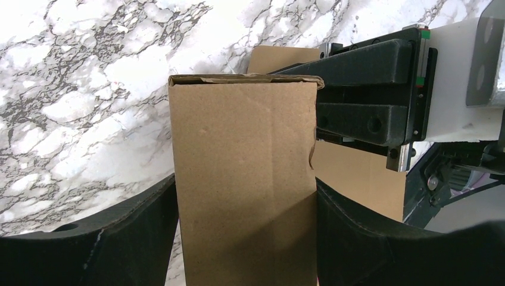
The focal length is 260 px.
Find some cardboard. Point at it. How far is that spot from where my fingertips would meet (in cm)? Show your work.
Where the fingertips would meet: at (242, 178), depth ~ 14.9 cm
Cardboard: at (242, 116), depth ~ 10.6 cm
Forward = object depth - fingertip depth = 10.6 - 14.9 = -4.3 cm
Right of the fingertips ~ 0.2 cm
Down from the fingertips ~ -3.1 cm
Distance = sqrt(forward**2 + right**2 + down**2) = sqrt((-4.3)**2 + 0.2**2 + (-3.1)**2) = 5.3 cm
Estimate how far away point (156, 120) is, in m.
0.257
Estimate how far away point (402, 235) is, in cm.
6.1
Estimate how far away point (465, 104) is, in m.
0.121
